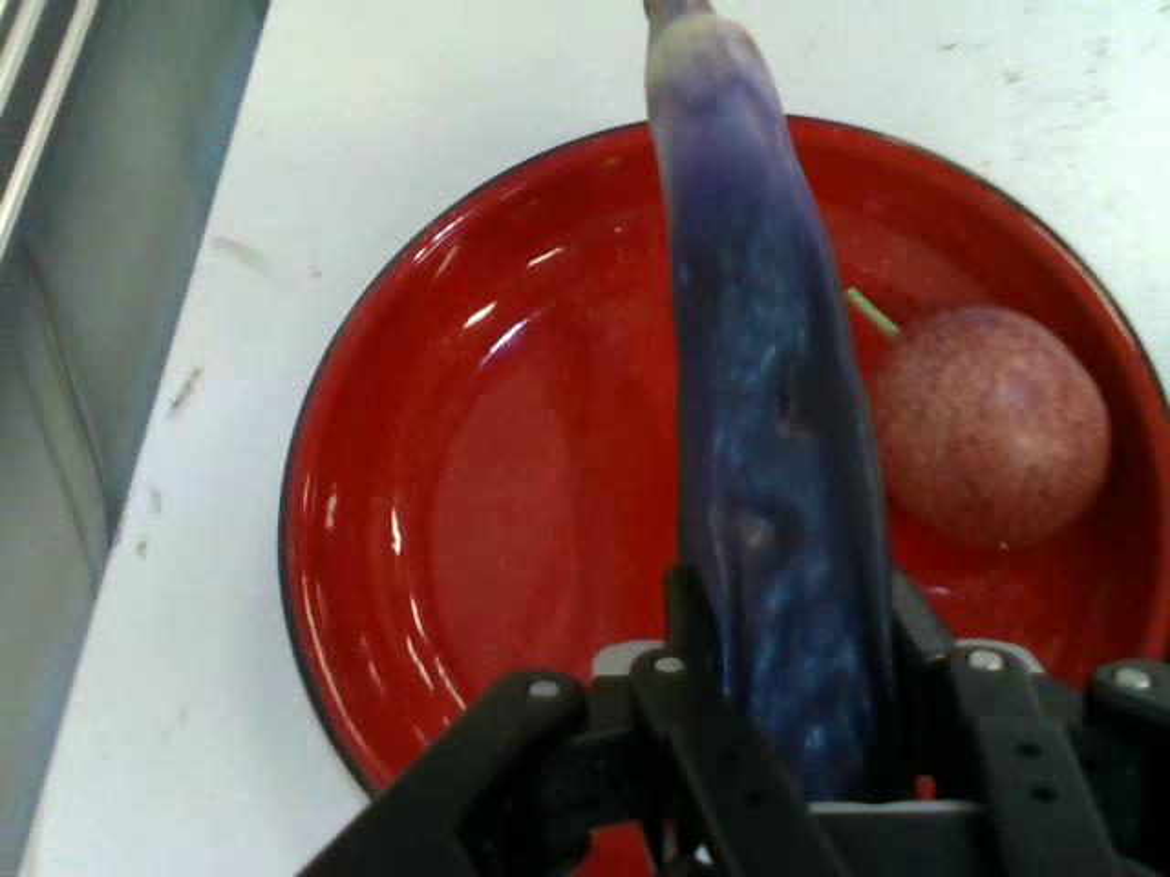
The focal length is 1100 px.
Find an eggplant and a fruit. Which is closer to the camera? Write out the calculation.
Eggplant: at (768, 459), depth ≈ 16.6 cm
Fruit: at (988, 426), depth ≈ 27.3 cm
Depths: 16.6 < 27.3
Answer: eggplant
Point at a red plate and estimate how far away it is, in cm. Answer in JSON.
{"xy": [478, 514], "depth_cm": 34.4}
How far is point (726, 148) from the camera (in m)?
0.179
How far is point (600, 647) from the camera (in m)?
0.324
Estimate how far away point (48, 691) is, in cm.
67.3
